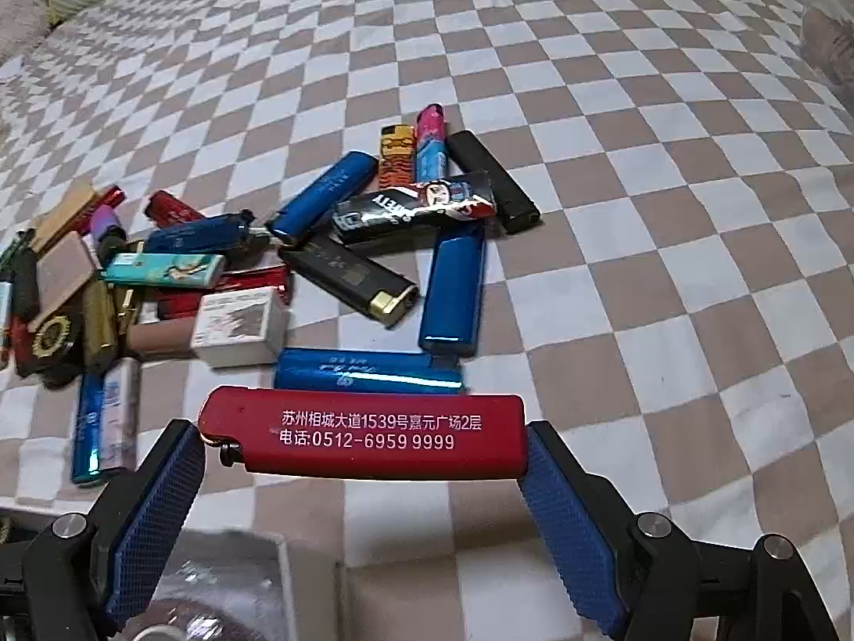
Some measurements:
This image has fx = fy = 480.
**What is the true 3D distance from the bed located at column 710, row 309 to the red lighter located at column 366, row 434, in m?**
roughly 0.170 m

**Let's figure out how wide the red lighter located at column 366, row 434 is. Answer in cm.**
Around 2.1 cm across.

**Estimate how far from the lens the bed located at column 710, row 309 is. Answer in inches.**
Its depth is about 6.9 in.

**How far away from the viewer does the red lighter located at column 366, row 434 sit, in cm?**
It's about 10.8 cm away.

